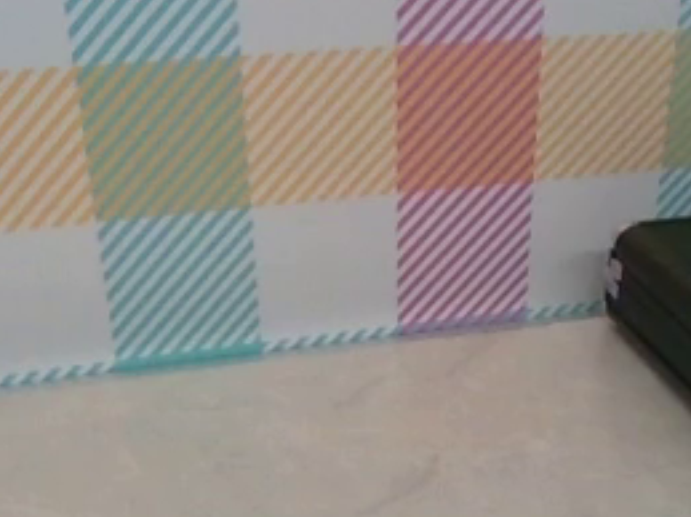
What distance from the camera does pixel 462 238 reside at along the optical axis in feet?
2.155

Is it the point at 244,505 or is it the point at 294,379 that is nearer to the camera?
the point at 244,505

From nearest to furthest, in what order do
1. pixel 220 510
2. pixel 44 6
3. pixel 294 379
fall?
1. pixel 220 510
2. pixel 44 6
3. pixel 294 379

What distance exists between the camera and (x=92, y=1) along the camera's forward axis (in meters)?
0.557

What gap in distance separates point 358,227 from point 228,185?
0.083 metres

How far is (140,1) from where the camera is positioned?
0.562m

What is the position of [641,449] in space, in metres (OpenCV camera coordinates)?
(0.151, 0.097, 0.521)

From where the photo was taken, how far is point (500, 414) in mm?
554

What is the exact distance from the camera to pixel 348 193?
62.9 centimetres

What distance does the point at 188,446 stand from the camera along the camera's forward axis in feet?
1.752

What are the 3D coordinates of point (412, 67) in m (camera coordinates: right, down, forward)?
(0.039, -0.107, 0.609)

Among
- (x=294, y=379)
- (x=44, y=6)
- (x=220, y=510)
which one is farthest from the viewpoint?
(x=294, y=379)

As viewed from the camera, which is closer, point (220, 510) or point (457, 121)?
point (220, 510)

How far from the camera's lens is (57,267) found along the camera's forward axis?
23.83 inches

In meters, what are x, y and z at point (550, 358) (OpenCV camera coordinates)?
(0.121, 0.059, 0.607)

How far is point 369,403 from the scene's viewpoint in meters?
0.565

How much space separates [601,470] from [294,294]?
0.742ft

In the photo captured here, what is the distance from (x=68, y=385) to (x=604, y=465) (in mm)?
297

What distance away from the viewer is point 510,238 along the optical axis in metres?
0.664

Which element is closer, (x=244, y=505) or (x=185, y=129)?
(x=244, y=505)

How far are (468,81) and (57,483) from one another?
31.8 centimetres

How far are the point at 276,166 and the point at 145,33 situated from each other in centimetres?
10.1

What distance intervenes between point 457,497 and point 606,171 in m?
0.266
